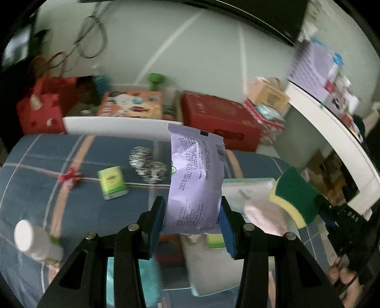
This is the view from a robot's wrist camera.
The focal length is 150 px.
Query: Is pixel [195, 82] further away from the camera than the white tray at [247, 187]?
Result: Yep
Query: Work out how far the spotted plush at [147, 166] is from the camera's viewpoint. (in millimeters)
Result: Its depth is about 311 mm.
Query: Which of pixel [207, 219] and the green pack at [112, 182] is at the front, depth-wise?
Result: Going with pixel [207, 219].
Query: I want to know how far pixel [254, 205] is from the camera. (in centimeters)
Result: 27.0 cm from the camera.
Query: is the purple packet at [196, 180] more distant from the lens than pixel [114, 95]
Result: Nope
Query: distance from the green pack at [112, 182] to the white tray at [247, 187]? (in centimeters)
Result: My estimate is 33.4 cm.
